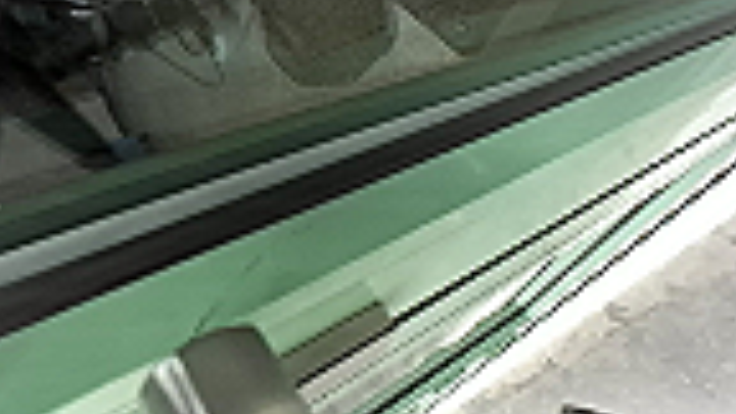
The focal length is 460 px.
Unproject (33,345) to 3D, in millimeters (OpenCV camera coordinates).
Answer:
(-95, 39, 126)

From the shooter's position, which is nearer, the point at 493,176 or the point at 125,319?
the point at 125,319

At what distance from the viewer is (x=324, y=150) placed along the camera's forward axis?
0.171 meters

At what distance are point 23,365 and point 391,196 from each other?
0.126 metres

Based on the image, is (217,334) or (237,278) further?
(237,278)

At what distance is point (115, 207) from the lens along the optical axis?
14.6 cm

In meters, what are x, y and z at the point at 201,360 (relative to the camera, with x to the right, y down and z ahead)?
(-0.039, 0.036, 0.107)

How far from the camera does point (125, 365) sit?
5.59 inches

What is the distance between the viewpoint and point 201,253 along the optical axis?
14.7 cm

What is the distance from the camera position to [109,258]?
13.8 cm

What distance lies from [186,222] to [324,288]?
65 millimetres

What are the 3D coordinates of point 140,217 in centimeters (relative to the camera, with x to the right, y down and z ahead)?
(-7.4, 0.3, 14.7)

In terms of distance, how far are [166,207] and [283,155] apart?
0.145 ft

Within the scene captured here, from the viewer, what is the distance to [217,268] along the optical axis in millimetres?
152

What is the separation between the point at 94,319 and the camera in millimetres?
135

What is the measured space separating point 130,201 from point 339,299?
9.9cm

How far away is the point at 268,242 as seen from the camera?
15.8cm

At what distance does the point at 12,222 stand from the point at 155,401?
74mm

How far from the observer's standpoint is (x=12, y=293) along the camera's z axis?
125 millimetres

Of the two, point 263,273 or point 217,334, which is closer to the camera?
point 217,334
